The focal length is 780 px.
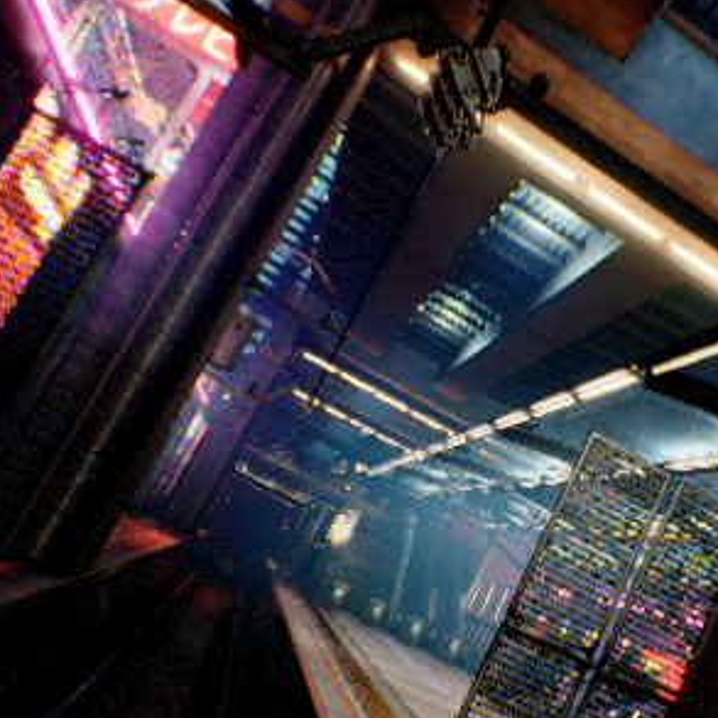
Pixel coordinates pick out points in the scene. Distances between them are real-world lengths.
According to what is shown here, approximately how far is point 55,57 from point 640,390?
30058 millimetres

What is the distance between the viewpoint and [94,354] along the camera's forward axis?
14.9 metres

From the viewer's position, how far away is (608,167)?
58.4 ft

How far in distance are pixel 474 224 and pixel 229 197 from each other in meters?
12.5

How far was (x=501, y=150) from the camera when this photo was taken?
20366 millimetres

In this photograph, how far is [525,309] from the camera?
3135 cm

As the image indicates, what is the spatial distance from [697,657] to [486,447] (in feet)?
134

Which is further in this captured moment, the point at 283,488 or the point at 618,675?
the point at 283,488

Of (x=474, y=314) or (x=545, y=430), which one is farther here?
(x=545, y=430)

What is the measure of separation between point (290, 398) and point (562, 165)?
217 feet

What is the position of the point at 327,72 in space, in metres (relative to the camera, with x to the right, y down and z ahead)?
(-0.43, -5.36, 16.54)

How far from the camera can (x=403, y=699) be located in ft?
56.3

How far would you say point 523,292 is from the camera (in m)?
32.2

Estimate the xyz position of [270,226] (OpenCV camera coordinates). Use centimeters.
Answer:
(-156, -246, 1653)

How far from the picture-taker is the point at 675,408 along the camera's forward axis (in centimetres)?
3558

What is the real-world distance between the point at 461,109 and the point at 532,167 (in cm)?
1383

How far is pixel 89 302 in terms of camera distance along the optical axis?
18110 millimetres

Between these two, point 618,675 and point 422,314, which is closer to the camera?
point 618,675

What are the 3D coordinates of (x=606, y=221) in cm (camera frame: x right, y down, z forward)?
(650, -355, 2044)

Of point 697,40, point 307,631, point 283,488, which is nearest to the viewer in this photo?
point 697,40

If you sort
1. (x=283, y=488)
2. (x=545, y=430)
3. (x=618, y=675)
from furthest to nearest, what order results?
(x=283, y=488), (x=545, y=430), (x=618, y=675)

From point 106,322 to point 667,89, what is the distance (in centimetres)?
1206

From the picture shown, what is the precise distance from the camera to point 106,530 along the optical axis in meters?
15.5
